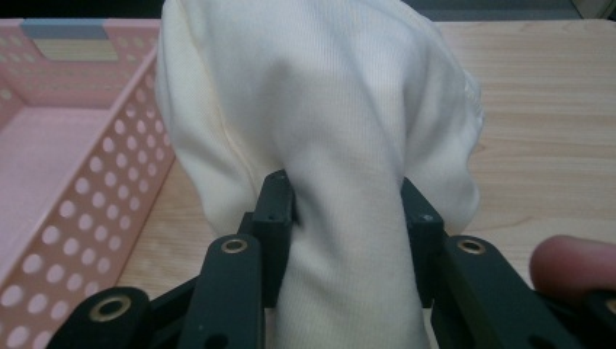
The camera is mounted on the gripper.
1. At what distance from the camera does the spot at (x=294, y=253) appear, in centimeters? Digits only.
8
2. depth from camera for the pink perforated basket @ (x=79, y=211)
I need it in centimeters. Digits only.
18
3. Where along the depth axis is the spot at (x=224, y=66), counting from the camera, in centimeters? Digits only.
10
